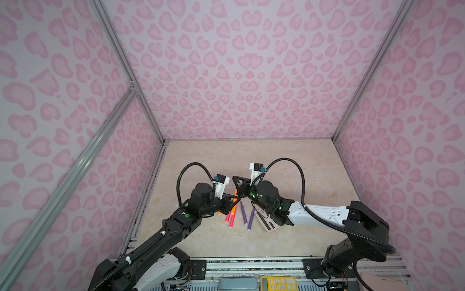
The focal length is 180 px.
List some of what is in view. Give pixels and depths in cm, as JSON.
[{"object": "diagonal aluminium frame bar", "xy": [131, 93], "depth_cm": 89.4}]
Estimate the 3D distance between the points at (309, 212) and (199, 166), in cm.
39.7
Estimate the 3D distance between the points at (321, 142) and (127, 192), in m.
1.191
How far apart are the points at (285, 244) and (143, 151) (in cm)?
91.6
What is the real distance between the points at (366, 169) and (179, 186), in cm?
96.7
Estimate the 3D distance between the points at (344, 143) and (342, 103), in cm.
26.3
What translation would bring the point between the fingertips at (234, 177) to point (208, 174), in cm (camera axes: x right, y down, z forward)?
-9.4, -2.6, -9.4
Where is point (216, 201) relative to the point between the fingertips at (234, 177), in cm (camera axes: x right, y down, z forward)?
-6.3, 7.6, -9.7
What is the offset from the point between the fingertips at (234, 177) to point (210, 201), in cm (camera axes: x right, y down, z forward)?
-8.4, 7.2, -11.1
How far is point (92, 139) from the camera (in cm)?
69.4
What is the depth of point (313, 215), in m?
0.515
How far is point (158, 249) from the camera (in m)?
0.486
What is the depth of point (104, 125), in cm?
74.4
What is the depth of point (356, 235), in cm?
41.6
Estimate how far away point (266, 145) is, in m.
1.199
